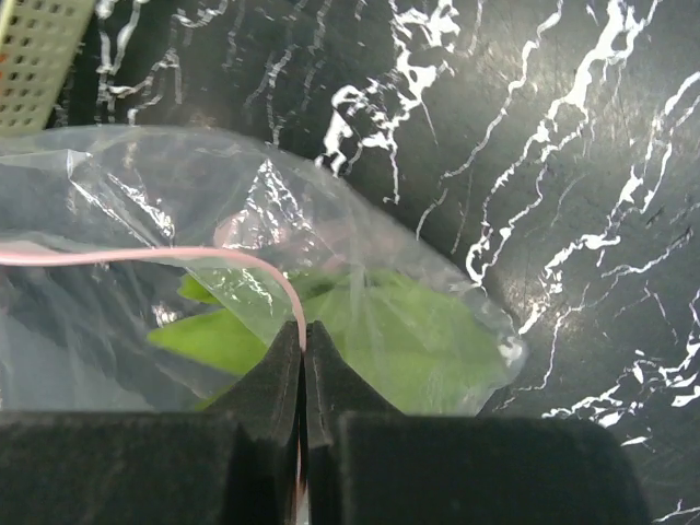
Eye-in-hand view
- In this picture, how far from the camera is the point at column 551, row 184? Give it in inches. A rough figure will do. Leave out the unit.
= 13
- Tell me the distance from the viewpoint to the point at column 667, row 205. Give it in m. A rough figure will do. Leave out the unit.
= 0.32
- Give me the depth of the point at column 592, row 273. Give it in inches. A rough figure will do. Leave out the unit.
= 13
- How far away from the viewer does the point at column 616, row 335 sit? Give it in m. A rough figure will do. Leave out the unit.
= 0.35
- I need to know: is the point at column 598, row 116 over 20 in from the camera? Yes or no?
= No
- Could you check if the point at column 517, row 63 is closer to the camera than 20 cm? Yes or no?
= No
